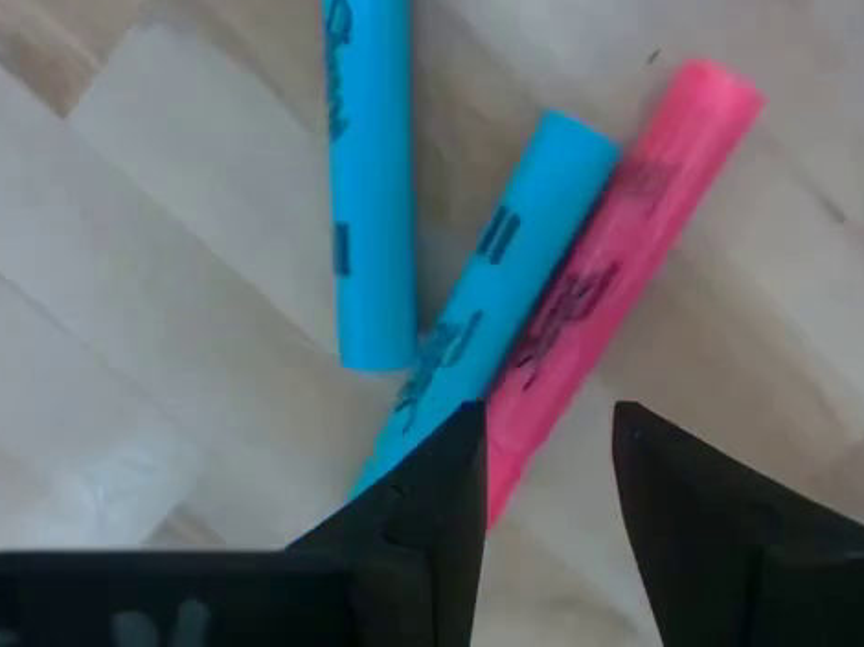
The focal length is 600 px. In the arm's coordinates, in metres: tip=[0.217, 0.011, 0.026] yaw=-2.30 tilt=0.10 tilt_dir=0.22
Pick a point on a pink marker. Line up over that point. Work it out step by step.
Pink marker: at (611, 282)
Where the gripper would land: (550, 370)
Gap right in the image: about 0.012 m
Gap up in the image: about 0.020 m
Image right, in the arm's axes = (cos(yaw), sin(yaw)) = (cos(-2.30), sin(-2.30)) = (-0.666, -0.746)
Image up, in the arm's axes = (-sin(yaw), cos(yaw)) = (0.746, -0.666)
Move = gap right * image right + gap up * image up = 0.012 * (-0.666, -0.746) + 0.020 * (0.746, -0.666) = (0.007, -0.022) m
New position = tip + move = (0.217, 0.011) + (0.007, -0.022) = (0.224, -0.011) m
Distance to move = sqrt(0.007^2 + (-0.022)^2) = 0.023 m
Already lined up (within 0.02 m)? 0.023 >= 0.02, so no
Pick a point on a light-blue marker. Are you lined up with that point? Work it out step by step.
Light-blue marker: at (491, 296)
Where the gripper would land: (550, 370)
Gap right in the image: about -0.013 m
Gap up in the image: about 0.016 m
Image right, in the arm's axes = (cos(yaw), sin(yaw)) = (cos(-2.30), sin(-2.30)) = (-0.666, -0.746)
Image up, in the arm's axes = (-sin(yaw), cos(yaw)) = (0.746, -0.666)
Move = gap right * image right + gap up * image up = -0.013 * (-0.666, -0.746) + 0.016 * (0.746, -0.666) = (0.021, -0.001) m
New position = tip + move = (0.217, 0.011) + (0.021, -0.001) = (0.238, 0.010) m
Distance to move = sqrt(0.021^2 + (-0.001)^2) = 0.021 m
Lined up (within 0.02 m)? 0.021 >= 0.02, so no
